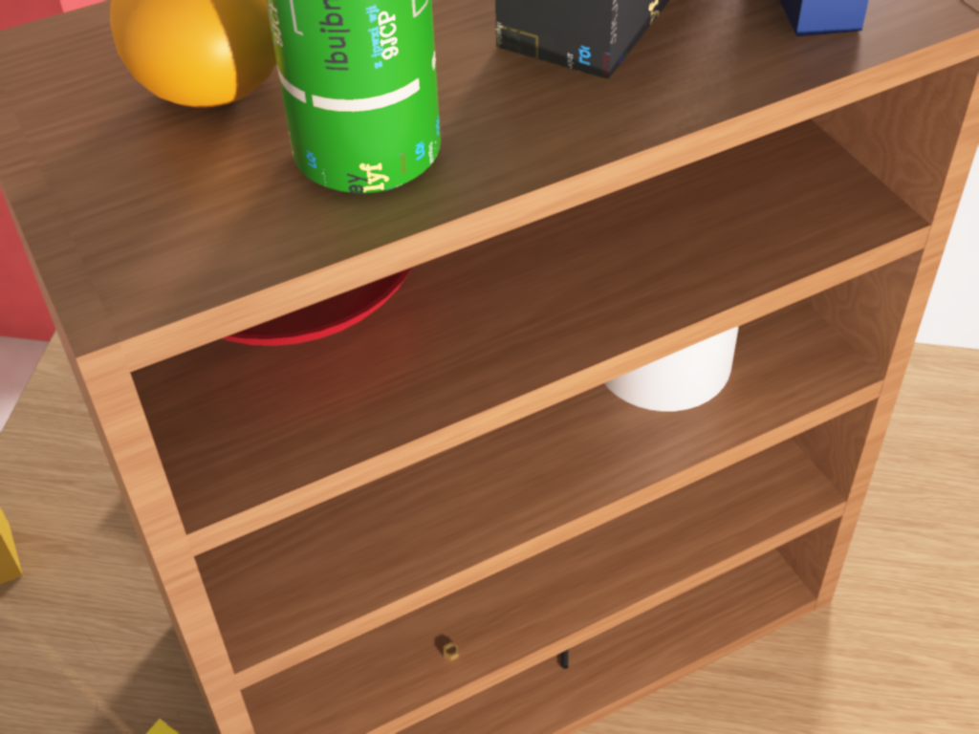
**Say the depth of the spot at (749, 637). Use centimetres.**
Approx. 103.0 centimeters

**How far is the spot at (579, 658) from where the picture was taken? Use centimetres.**
Approx. 101.4 centimeters

**between the spot at (517, 42) and the spot at (227, 560) which is further from camera**
The spot at (227, 560)

